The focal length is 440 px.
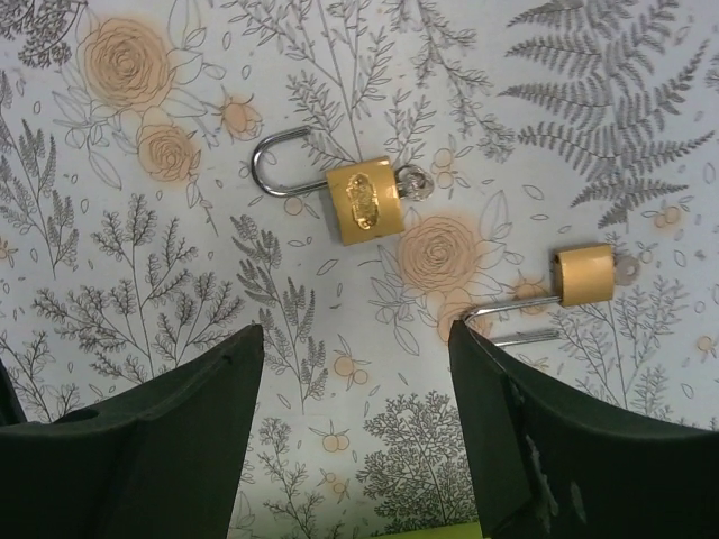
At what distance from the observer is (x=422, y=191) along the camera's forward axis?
0.708 feet

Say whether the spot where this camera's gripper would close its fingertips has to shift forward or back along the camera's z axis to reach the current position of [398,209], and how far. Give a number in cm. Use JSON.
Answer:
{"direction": "forward", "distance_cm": 6.0}

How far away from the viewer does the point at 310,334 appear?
233 millimetres

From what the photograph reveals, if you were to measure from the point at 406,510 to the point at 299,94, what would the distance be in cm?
23.8

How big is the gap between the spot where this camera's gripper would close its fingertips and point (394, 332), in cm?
8.9

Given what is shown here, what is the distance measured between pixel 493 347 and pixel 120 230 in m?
0.187

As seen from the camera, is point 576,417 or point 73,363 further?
point 73,363

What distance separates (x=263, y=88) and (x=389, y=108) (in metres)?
0.060

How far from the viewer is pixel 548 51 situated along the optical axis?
0.678 ft

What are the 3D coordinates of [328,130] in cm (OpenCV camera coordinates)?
(-1.5, -6.9, 21.0)

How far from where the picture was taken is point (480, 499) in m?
0.109

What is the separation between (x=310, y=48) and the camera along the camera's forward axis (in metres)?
0.202

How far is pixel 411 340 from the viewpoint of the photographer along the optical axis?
0.237 m

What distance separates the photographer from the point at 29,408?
9.29 inches

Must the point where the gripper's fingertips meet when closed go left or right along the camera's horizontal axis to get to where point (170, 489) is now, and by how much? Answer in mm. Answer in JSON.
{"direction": "left", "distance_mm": 32}

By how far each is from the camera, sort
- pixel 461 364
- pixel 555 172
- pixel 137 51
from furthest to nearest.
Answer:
pixel 555 172
pixel 137 51
pixel 461 364

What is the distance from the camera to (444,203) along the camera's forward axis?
0.221 metres

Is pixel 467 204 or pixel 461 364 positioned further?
pixel 467 204

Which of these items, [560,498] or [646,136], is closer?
[560,498]

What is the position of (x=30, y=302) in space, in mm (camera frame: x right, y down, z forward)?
(-168, 14, 223)

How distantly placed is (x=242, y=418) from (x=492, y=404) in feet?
0.223

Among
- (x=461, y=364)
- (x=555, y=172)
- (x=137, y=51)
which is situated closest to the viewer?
(x=461, y=364)

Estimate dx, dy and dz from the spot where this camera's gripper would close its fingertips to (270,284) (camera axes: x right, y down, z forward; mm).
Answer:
(-45, -14, 77)

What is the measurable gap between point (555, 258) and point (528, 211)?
0.028 meters

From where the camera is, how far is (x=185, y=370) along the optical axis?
101 mm

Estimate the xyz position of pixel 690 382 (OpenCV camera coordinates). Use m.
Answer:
(0.190, 0.062, 0.251)

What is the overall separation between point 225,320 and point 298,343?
0.130ft
